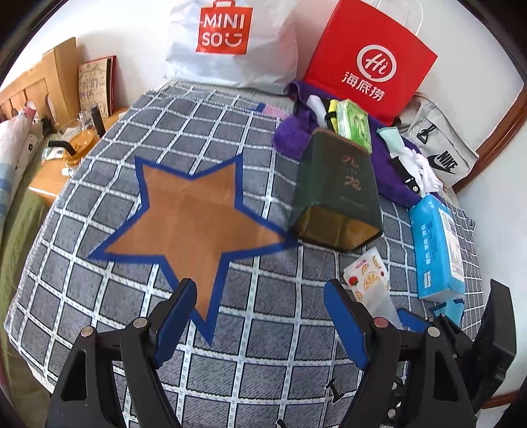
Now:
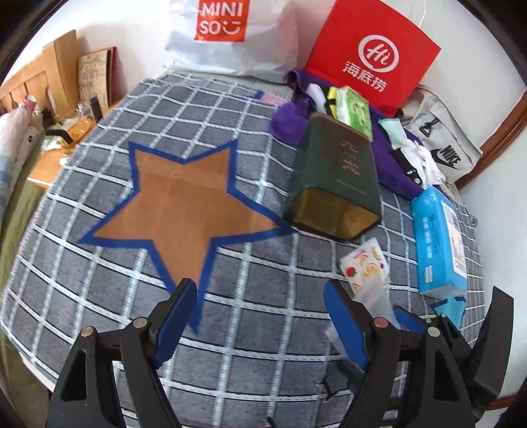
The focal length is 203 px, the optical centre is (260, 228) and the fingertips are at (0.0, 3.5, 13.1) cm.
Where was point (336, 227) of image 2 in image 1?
[338, 238]
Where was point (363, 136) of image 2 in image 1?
[363, 149]
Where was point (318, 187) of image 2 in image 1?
[322, 205]
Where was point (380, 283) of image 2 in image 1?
[381, 291]
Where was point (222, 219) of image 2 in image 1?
[231, 234]
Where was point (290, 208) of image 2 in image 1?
[295, 223]
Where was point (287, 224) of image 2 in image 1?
[292, 237]
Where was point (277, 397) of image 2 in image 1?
[287, 400]
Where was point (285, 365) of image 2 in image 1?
[293, 370]
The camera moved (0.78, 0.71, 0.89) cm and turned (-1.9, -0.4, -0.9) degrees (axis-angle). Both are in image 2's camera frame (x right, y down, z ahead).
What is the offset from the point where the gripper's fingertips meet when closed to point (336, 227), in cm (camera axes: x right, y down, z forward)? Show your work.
Same point in image 1: (338, 238)
Lens distortion: small
Without the rotation = (338, 238) rotated by (1.9, 0.4, 0.9) degrees = (339, 233)
Disparity in y = 233 - 227 = 6 px, too small to triangulate
Depth ≈ 18.0 cm
Right of the camera ≈ 7.0 cm
Down from the camera ≈ -0.2 cm
Offset = (right, down, depth) - fingertips = (7.0, -0.2, 18.0) - (0.0, 3.5, 13.1) = (7.0, -3.7, 4.9) cm
Would the fingertips close on that exact spot? no
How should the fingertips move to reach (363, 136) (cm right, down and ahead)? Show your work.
Same point in image 1: (363, 149)
Lens distortion: too large to triangulate
Depth ≈ 19.9 cm
Right of the camera ≈ 12.2 cm
Down from the camera ≈ -10.9 cm
Offset = (right, down, depth) - fingertips = (12.2, -10.9, 19.9) - (0.0, 3.5, 13.1) = (12.2, -14.4, 6.8) cm
Would the fingertips close on that exact spot? no
